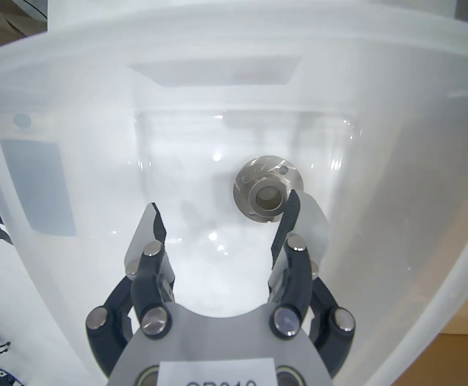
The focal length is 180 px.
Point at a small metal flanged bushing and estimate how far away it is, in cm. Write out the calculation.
Position in the image: (264, 184)
Edges: (244, 215), (286, 160)
Size in the image = √((286 − 244)² + (215 − 160)²) = 69 px
Actual size ≈ 6.1 cm
Depth = focal length × actual size ÷ size in the image = 180 × 6.1 ÷ 69 = 15.9 cm
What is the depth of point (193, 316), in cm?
5.8
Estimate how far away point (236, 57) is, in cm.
12.7
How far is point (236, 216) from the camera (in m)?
0.174
